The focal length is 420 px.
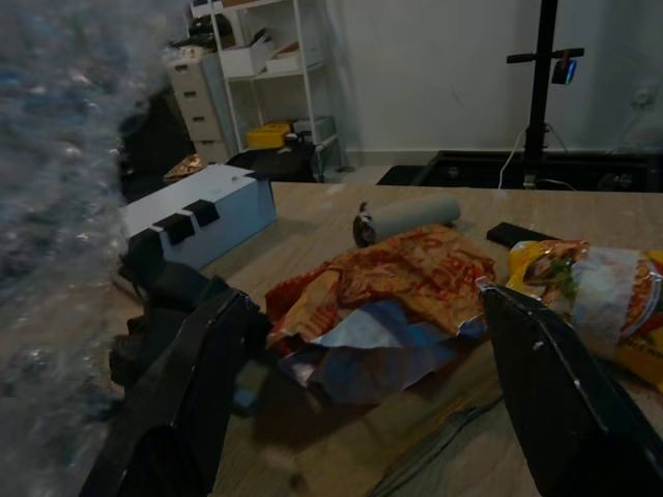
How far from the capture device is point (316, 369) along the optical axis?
250 mm

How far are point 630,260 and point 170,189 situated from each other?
42.5cm

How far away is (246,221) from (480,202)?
243mm

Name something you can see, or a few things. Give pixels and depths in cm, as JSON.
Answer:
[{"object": "pale grey box", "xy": [202, 216], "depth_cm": 40.6}, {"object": "crumpled orange-red wrapper", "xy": [399, 273], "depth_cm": 25.5}]

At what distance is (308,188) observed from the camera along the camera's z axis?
0.553 m

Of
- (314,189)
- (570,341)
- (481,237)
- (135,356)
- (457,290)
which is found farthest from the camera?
(314,189)

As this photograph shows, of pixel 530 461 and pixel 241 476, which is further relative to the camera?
pixel 241 476

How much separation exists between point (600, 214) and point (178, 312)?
1.150 ft

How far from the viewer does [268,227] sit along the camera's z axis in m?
0.476

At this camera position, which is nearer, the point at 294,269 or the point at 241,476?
the point at 241,476

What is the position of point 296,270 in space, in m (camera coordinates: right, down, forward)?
(-0.036, 0.022, 0.387)

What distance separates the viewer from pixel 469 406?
231 millimetres

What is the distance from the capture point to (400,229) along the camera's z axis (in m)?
0.373

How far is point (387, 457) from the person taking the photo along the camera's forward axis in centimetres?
21.7

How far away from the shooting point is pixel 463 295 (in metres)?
0.254

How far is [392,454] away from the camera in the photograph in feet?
0.715

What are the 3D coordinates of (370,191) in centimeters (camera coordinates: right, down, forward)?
(4.2, -6.8, 52.0)

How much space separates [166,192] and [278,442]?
323mm
